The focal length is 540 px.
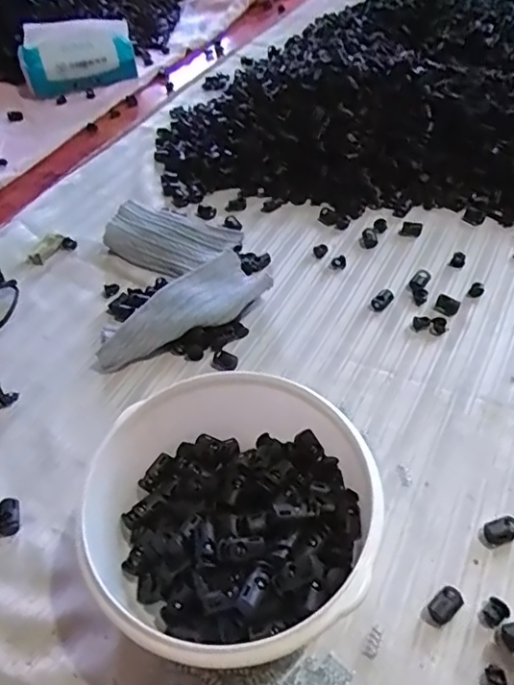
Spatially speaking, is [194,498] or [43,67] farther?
[43,67]

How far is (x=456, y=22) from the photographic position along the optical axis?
0.763 metres

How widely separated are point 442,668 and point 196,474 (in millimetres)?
179

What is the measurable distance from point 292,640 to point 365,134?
0.498 metres

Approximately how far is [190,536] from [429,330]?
0.878 ft

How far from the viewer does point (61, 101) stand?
32.77 inches

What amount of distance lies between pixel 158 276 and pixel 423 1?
65.5 centimetres

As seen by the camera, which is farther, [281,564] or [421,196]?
[421,196]

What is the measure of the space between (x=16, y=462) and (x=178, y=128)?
0.492 metres

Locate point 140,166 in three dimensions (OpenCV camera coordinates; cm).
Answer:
(-14.9, -22.5, 69.2)

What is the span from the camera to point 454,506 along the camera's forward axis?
14.28 inches

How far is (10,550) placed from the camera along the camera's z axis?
1.195ft

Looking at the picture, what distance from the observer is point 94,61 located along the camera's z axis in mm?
869

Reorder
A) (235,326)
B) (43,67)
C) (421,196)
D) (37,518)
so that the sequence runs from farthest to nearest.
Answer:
(43,67) → (421,196) → (235,326) → (37,518)

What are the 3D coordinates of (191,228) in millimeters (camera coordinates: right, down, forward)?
(-67, -116, 552)

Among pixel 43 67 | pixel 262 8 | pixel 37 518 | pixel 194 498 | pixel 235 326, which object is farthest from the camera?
pixel 262 8

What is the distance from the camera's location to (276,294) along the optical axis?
1.651ft

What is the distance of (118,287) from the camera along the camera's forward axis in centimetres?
52.5

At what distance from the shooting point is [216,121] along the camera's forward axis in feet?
2.230

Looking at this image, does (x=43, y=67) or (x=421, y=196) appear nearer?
(x=421, y=196)

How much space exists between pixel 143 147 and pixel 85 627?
0.585 metres

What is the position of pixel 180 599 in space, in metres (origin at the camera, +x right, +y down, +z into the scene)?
(-0.044, 0.145, 0.308)

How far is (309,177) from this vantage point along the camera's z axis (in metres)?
0.599
